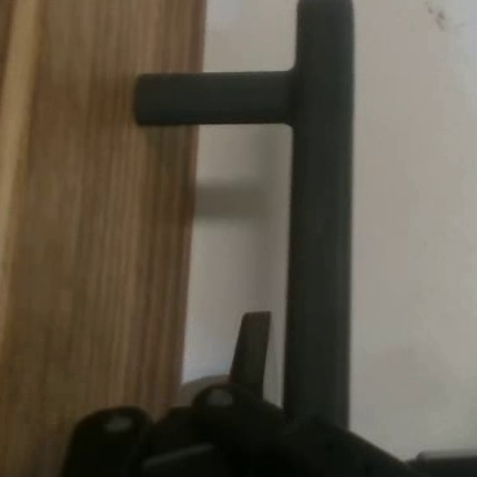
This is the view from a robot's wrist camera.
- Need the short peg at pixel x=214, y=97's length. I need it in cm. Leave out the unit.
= 4.0
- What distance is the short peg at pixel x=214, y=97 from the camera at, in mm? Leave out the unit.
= 194
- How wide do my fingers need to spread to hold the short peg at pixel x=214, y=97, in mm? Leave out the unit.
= 13
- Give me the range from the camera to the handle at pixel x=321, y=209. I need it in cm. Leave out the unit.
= 17.7
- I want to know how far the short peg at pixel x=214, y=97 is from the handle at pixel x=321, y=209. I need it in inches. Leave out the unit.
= 1.7
